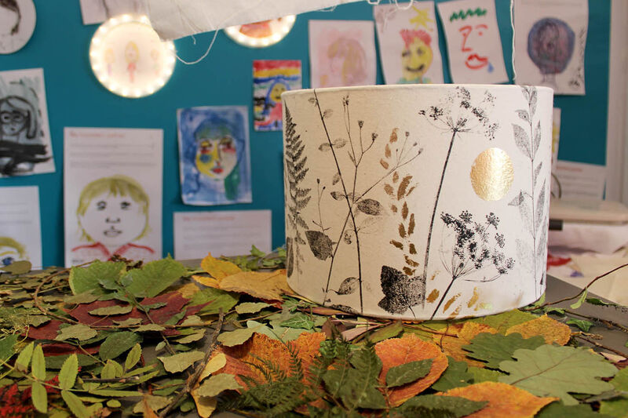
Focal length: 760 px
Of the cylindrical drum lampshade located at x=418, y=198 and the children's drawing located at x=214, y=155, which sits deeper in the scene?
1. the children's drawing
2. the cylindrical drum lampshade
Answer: 1. the children's drawing
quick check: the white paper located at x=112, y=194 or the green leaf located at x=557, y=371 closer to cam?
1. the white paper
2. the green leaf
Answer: 2. the green leaf
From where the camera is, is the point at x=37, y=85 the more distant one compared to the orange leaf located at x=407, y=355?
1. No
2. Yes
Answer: 2. Yes
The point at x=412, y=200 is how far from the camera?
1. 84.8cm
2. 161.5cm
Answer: 1. 84.8cm
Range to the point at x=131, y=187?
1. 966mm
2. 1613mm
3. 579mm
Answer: 2. 1613mm
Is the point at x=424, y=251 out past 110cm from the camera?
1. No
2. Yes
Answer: 1. No
